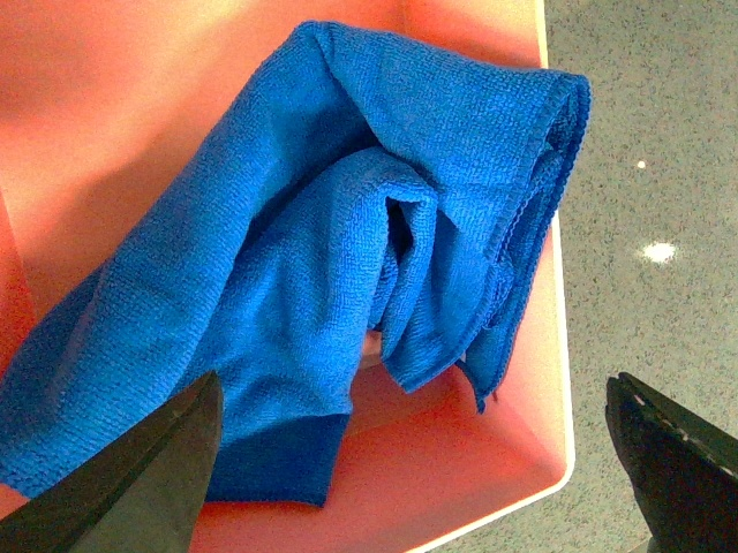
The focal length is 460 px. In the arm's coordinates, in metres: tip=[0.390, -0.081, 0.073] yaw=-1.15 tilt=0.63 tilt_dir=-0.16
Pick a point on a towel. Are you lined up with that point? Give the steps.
Towel: at (336, 278)
Going straight down, the gripper lands at: (295, 330)
Gap right in the picture ≈ 0.012 m
Gap up in the picture ≈ 0.023 m
Picture right, in the arm's axes = (cos(yaw), sin(yaw)) = (cos(-1.15), sin(-1.15)) = (0.408, -0.913)
Picture up, in the arm's axes = (-sin(yaw), cos(yaw)) = (0.913, 0.408)
Move = gap right × picture right + gap up × picture up = 0.012 × (0.408, -0.913) + 0.023 × (0.913, 0.408) = (0.026, -0.002) m
Target = tip + move = (0.390, -0.081) + (0.026, -0.002) = (0.416, -0.083) m
Distance to move = √(0.026² + (-0.002)²) = 0.026 m
Lined up (within 0.02 m)? 0.026 ≥ 0.02, so no
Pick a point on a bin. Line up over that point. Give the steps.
Bin: at (461, 462)
Going straight down, the gripper lands at: (295, 330)
Gap right in the picture ≈ 0.087 m
Gap up in the picture ≈ -0.068 m
Picture right, in the arm's axes = (cos(yaw), sin(yaw)) = (cos(-1.15), sin(-1.15)) = (0.408, -0.913)
Picture up, in the arm's axes = (-sin(yaw), cos(yaw)) = (0.913, 0.408)
Move = gap right × picture right + gap up × picture up = 0.087 × (0.408, -0.913) + (-0.068) × (0.913, 0.408) = (-0.027, -0.107) m
Target = tip + move = (0.390, -0.081) + (-0.027, -0.107) = (0.363, -0.188) m
Distance to move = √((-0.027)² + (-0.107)²) = 0.110 m
Lined up already (within 0.02 m)? 0.110 ≥ 0.02, so no
